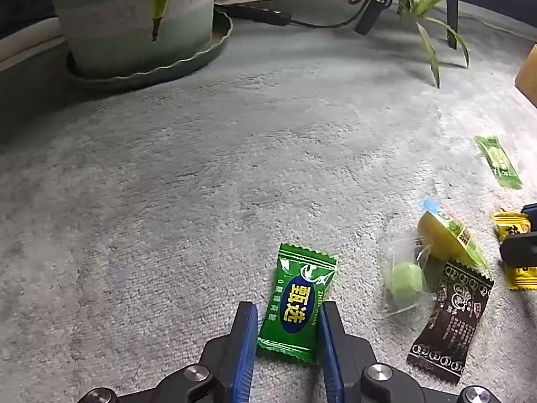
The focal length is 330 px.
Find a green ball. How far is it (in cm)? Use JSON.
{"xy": [406, 275], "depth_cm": 13.2}
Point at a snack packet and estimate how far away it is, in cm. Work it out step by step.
Pixel: (303, 278)
Endpoints: (285, 354), (310, 249)
Span in pixels = sqrt((310 - 285)^2 + (354 - 249)^2) = 108 px
Real span: about 4.4 cm
Depth = focal length * real span / span in pixels = 330 * 4.4 / 108 = 13.4 cm
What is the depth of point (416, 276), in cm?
13.1
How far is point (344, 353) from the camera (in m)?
0.090
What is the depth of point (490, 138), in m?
0.213
